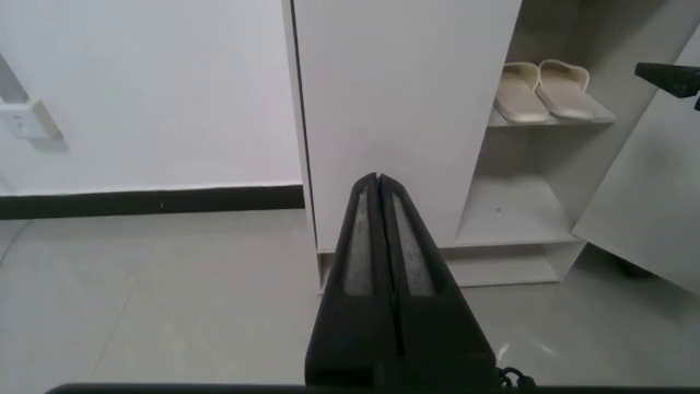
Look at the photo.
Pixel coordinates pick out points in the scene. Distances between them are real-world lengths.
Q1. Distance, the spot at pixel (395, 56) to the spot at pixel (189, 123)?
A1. 561 millimeters

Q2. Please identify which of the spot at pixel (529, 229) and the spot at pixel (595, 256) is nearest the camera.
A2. The spot at pixel (529, 229)

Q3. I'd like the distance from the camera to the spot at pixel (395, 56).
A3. 447 millimeters

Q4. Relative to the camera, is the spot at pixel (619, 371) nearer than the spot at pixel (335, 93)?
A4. No

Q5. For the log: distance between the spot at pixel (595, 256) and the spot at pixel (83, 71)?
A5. 1234 millimeters

